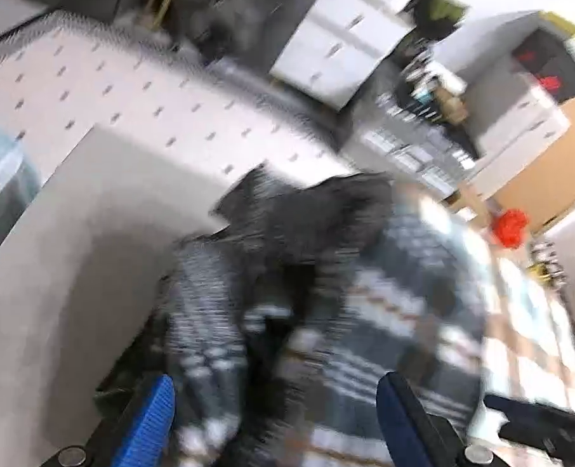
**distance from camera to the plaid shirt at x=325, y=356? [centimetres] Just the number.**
14.6

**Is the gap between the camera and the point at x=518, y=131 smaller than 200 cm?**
yes

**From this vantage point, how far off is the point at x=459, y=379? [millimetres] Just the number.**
170

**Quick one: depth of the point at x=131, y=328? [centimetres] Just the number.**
22.5

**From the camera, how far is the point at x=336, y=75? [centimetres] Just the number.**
133.9

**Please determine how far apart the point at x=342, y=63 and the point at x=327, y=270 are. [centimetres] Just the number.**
131.3

